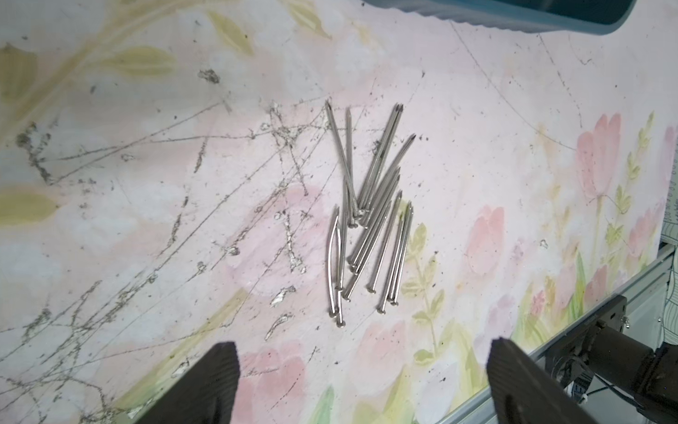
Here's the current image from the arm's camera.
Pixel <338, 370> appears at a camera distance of 0.247 m.
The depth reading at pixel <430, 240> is 0.258 m.
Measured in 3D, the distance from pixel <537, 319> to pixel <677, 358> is 0.163 m.
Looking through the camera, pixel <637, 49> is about 0.337 m away.
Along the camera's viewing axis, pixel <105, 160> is 0.152 m out.
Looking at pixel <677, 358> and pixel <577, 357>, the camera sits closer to pixel <677, 358>.
